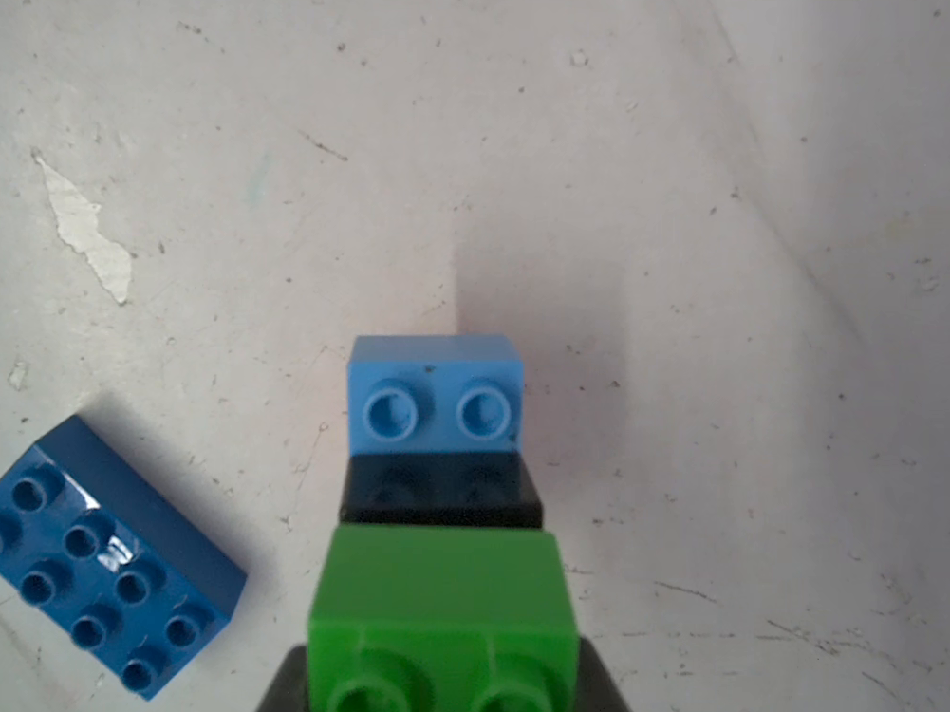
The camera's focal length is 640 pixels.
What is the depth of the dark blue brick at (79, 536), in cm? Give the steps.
Actual size ≈ 6.2 cm
Opposite edges: (9, 471), (199, 650)
Size in pixels = √((199 − 9)² + (650 − 471)²) = 261 px
Distance = focal length × actual size / size in pixels = 640 × 6.2 / 261 = 15.2 cm
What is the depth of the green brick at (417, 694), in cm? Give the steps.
Actual size ≈ 2.9 cm
Opposite edges: (310, 691), (572, 699)
Size in pixels = √((572 − 310)² + (699 − 691)²) = 262 px
Distance = focal length × actual size / size in pixels = 640 × 2.9 / 262 = 7.1 cm
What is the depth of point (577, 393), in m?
0.17
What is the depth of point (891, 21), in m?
0.16
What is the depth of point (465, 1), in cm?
15.6
